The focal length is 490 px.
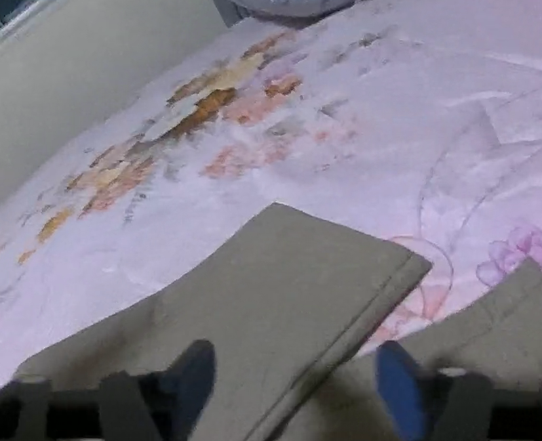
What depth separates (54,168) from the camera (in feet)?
3.30

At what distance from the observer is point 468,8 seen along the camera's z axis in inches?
19.04

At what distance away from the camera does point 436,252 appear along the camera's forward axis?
9.15 inches

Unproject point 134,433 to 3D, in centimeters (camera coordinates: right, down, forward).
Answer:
(-2.2, 3.3, 7.0)

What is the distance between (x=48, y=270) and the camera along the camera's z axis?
511 mm

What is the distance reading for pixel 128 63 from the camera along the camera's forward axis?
1583mm

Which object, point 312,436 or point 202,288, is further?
point 202,288

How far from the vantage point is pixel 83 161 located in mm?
874

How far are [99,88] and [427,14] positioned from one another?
1323mm

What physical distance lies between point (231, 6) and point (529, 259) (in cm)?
155.7

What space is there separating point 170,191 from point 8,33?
4.677 ft

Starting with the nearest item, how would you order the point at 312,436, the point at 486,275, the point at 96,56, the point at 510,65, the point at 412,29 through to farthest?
the point at 312,436
the point at 486,275
the point at 510,65
the point at 412,29
the point at 96,56

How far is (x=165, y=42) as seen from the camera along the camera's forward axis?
1597mm

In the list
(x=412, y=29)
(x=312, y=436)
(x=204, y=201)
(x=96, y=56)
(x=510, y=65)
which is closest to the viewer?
(x=312, y=436)

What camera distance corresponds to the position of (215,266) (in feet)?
0.97

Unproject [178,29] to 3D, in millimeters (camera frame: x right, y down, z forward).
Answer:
(-326, -661, 1592)

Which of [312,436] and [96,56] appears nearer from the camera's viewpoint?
[312,436]

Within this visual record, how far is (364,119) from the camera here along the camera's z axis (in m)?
0.39

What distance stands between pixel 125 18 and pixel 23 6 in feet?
1.30

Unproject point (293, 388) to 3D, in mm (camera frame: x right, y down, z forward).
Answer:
(9, 68, 192)

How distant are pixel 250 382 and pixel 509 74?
0.965 ft

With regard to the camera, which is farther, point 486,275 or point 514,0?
point 514,0

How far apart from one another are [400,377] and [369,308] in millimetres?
111
